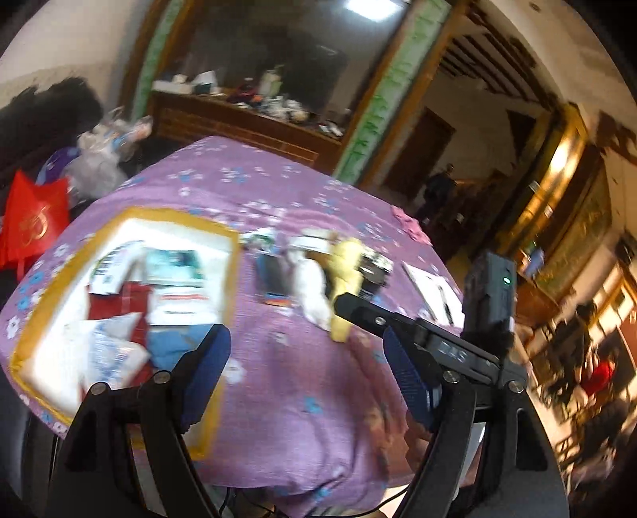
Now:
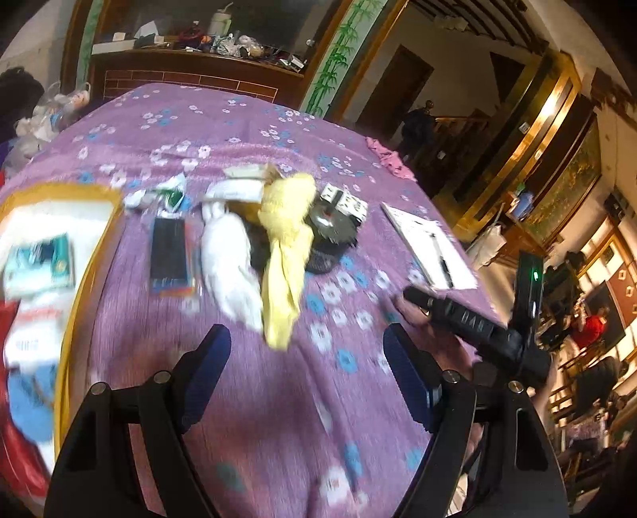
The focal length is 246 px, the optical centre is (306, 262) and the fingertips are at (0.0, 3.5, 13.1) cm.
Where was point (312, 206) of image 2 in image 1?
[361, 260]
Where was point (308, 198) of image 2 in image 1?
[359, 255]
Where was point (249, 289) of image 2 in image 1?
[324, 305]
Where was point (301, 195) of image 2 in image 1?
[355, 253]
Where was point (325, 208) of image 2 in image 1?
[367, 262]
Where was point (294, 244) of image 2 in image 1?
[351, 282]
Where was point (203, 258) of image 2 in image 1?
[294, 284]
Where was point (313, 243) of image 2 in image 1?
[362, 283]
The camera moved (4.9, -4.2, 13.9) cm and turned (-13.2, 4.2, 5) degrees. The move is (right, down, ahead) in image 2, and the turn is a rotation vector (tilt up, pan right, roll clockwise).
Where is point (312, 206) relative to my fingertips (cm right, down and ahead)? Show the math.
Same point in image 1: (361, 260)
Lens distortion: small
Without the rotation = (361, 260) rotated by (13.2, -4.2, -5) degrees = (341, 199)
Parallax in x = 341 - 312 = 29 px
Pixels from centre = 341 - 306 = 35 px
Depth = (focal length · move right - pixels from centre · move ahead) / parallax = (246 · 4.9 - 35 · 13.9) / 29 = (1205.4 - 486.5) / 29 = 718.9 / 29 = 24.8 cm
Right of the camera = (x - centre x) · depth / focal length = (312 - 306) · 24.8 / 246 = 0.6 cm
Down from the camera = (y - centre y) · depth / focal length = (206 - 262) · 24.8 / 246 = -5.6 cm
From the fingertips = (right, down, depth) - fingertips = (0.6, -5.6, 24.8) - (0.0, 3.5, 13.1) = (0.6, -9.1, 11.7) cm
Between the fingers? no
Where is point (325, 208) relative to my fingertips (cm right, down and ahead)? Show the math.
Same point in image 1: (367, 262)
Lens distortion: too large to triangulate
Depth by eye ≈ 25.8 cm
Right of the camera = (x - centre x) · depth / focal length = (325 - 306) · 25.8 / 246 = 2.0 cm
Down from the camera = (y - centre y) · depth / focal length = (208 - 262) · 25.8 / 246 = -5.7 cm
From the fingertips = (right, down, depth) - fingertips = (2.0, -5.7, 25.8) - (0.0, 3.5, 13.1) = (2.0, -9.2, 12.7) cm
Between the fingers? no
